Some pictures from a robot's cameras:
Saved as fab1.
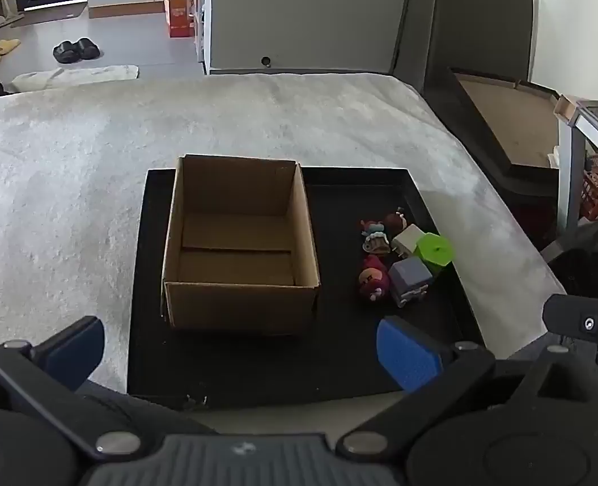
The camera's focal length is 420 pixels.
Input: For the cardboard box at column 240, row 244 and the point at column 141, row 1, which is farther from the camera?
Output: The point at column 141, row 1.
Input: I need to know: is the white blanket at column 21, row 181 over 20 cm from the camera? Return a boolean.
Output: True
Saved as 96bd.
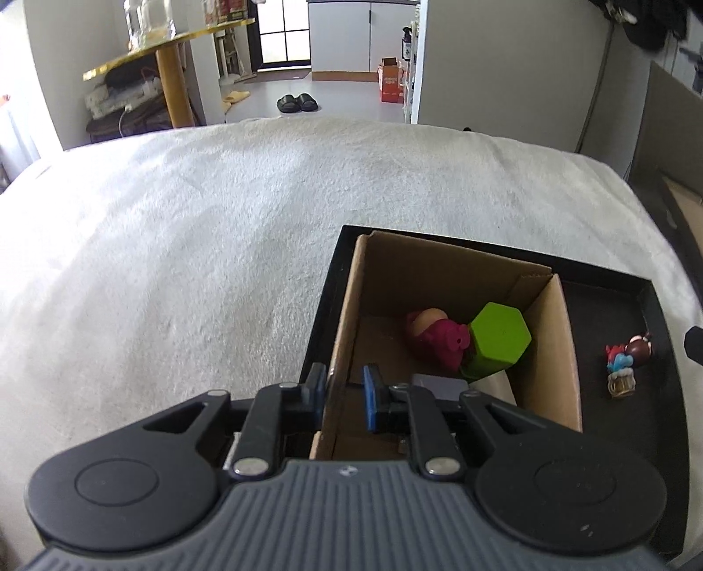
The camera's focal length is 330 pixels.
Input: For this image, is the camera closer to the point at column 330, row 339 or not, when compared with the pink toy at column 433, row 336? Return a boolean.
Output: False
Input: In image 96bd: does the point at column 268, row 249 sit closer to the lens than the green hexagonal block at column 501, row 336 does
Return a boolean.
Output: False
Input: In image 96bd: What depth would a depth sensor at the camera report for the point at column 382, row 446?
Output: 22.2 cm.
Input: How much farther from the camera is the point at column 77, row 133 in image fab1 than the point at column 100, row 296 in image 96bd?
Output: 36.6 cm.
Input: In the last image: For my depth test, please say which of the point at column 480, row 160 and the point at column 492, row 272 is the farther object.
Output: The point at column 480, row 160.
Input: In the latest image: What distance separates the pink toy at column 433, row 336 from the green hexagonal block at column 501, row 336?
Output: 5.2 cm.
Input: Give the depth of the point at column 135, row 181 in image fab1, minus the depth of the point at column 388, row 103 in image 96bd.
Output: -126.0 cm.
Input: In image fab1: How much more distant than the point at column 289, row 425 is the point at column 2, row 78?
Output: 128.6 cm.
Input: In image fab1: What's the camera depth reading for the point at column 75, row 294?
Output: 45.5 cm.
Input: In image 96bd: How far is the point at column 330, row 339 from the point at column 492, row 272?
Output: 14.4 cm.
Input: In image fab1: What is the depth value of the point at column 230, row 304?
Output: 40.0 cm.
